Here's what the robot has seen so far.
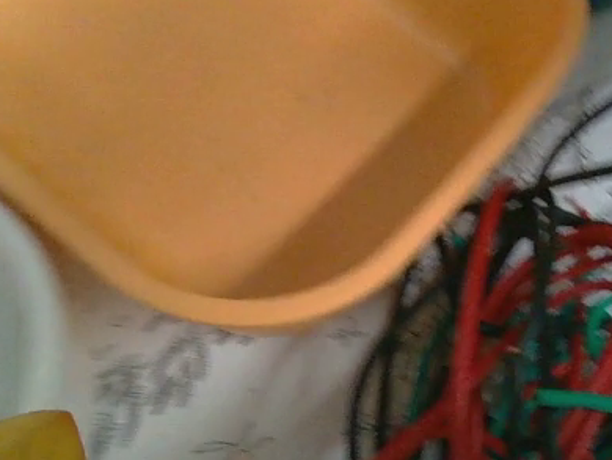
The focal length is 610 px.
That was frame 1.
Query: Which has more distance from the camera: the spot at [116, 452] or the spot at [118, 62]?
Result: the spot at [118, 62]
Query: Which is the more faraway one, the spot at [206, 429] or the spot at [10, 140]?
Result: the spot at [10, 140]
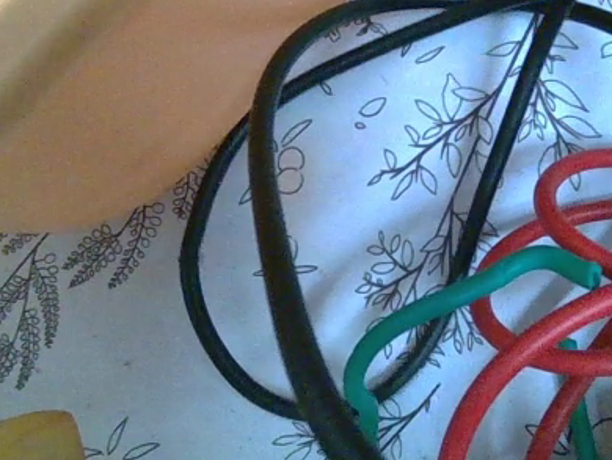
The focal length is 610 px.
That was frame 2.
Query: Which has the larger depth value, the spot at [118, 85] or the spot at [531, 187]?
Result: the spot at [531, 187]
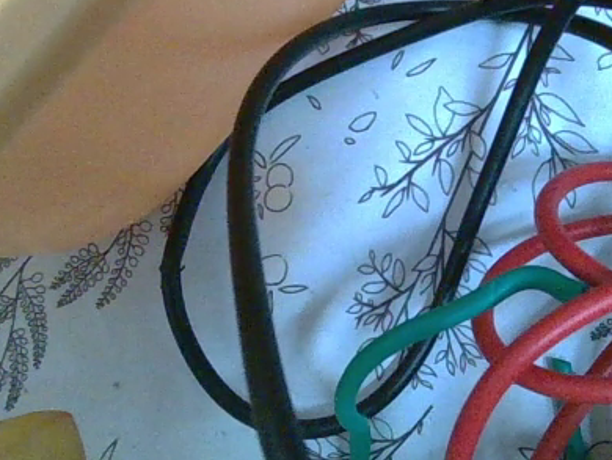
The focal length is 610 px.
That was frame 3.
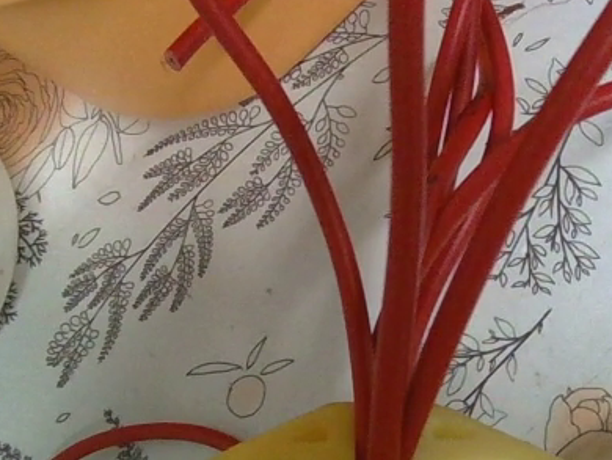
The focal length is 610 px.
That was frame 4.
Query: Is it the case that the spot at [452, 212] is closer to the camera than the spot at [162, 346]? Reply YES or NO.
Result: YES
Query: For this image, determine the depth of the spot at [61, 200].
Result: 152 millimeters
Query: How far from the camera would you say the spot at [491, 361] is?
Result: 112 millimeters
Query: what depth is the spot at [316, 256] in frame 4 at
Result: 129 millimeters
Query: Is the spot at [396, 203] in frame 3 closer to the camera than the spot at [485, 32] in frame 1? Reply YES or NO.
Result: YES
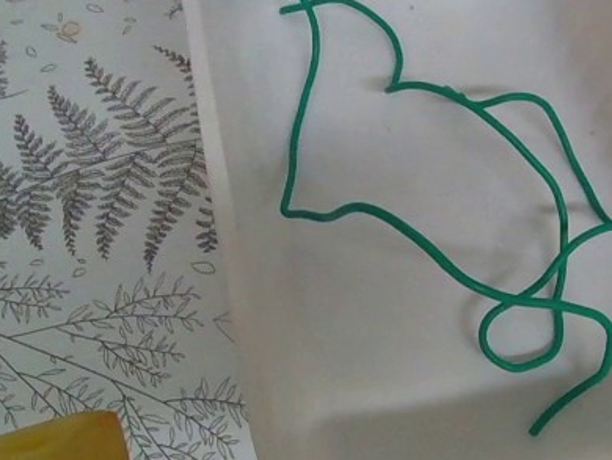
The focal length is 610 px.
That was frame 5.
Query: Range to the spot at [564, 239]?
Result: 227 millimeters
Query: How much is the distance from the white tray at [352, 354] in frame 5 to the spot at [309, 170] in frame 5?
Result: 74 millimeters
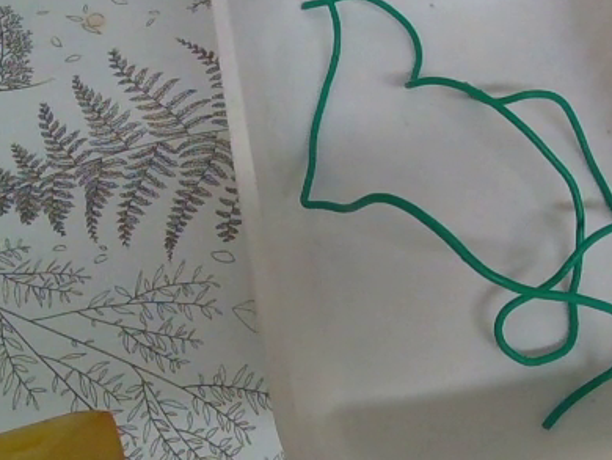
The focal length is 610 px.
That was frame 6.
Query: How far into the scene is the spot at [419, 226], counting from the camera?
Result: 236 millimeters
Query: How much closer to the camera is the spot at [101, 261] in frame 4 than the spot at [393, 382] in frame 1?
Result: 46 millimeters
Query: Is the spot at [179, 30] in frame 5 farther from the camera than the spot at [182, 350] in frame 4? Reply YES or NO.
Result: YES
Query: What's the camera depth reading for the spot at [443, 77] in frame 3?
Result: 105 millimeters
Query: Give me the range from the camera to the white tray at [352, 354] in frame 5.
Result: 220 millimeters
